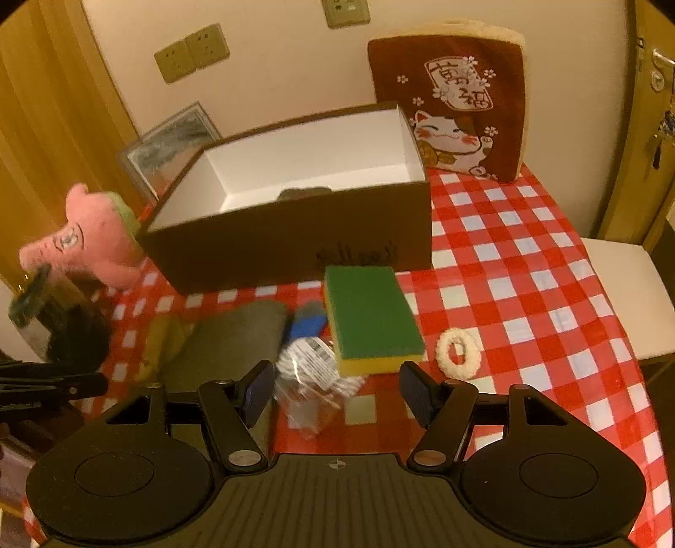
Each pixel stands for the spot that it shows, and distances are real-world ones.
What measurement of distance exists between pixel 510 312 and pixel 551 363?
0.070m

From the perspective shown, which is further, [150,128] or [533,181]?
[150,128]

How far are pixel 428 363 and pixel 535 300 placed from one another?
0.454ft

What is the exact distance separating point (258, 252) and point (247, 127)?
1.523 feet

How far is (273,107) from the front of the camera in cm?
60.3

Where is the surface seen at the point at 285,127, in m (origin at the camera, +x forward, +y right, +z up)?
(0.453, -0.081, 0.263)

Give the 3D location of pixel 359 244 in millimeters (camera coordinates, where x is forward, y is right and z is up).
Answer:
(323, 24, 49)

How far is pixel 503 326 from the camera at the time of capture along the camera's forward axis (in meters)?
0.283

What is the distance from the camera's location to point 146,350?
1.015ft

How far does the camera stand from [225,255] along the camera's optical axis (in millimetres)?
345

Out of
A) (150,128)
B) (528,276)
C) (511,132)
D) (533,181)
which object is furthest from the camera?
(150,128)

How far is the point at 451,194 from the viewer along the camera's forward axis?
1.388 ft

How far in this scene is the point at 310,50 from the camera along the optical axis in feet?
1.647

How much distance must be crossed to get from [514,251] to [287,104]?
552 mm

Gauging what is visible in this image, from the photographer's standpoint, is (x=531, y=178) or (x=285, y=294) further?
(x=531, y=178)

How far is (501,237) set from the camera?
0.353 m

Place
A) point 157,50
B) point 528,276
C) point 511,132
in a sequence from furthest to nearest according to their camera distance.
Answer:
point 157,50 → point 511,132 → point 528,276

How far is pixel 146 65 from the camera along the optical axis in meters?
0.484

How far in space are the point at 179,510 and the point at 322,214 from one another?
0.278 meters

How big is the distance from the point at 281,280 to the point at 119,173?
1.757 ft

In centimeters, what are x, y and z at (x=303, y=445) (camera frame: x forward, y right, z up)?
(25.6, -2.9, -13.7)

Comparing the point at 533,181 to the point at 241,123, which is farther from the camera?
the point at 241,123

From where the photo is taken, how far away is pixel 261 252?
0.339 m
